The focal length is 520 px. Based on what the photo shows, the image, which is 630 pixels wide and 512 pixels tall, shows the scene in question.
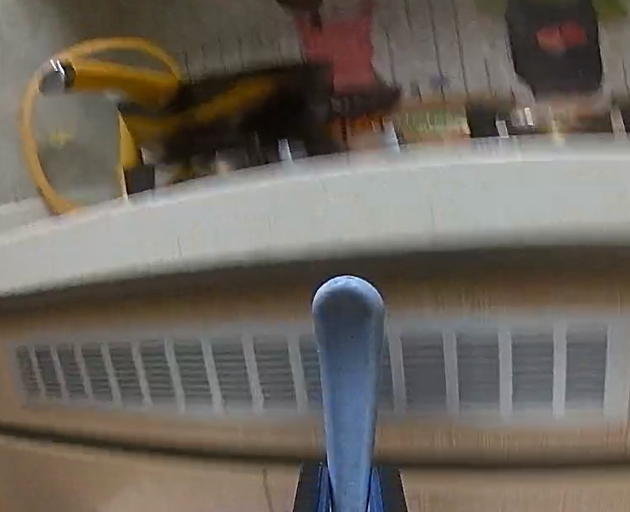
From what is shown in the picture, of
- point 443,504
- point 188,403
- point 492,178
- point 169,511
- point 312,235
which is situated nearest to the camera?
point 492,178

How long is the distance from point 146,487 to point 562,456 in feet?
1.264

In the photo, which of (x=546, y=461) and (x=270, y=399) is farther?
(x=270, y=399)

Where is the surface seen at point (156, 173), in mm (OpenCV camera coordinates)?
(-207, -112, 651)

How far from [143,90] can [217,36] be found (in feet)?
1.627

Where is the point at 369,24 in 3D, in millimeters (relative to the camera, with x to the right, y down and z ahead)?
(89, -417, 853)

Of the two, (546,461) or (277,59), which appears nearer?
(546,461)

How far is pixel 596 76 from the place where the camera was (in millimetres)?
739

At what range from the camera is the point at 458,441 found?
1.115 feet

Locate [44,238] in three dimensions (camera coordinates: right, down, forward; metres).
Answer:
(-0.232, -0.023, 0.402)

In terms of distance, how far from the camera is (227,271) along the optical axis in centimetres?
37.7

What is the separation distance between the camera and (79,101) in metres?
0.802

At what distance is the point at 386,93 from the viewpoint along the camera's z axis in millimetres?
867

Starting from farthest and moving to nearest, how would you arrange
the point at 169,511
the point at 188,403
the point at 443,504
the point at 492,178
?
the point at 169,511
the point at 188,403
the point at 443,504
the point at 492,178

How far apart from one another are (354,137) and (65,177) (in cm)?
49.9

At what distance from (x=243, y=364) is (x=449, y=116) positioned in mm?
624

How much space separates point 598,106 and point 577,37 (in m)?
0.125

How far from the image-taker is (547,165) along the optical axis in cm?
26.9

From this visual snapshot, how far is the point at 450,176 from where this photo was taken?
289 mm

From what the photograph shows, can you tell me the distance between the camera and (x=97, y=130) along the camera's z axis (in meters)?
0.843

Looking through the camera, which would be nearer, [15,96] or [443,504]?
[443,504]

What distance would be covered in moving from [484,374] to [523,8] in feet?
2.334

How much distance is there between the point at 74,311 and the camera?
1.436 feet
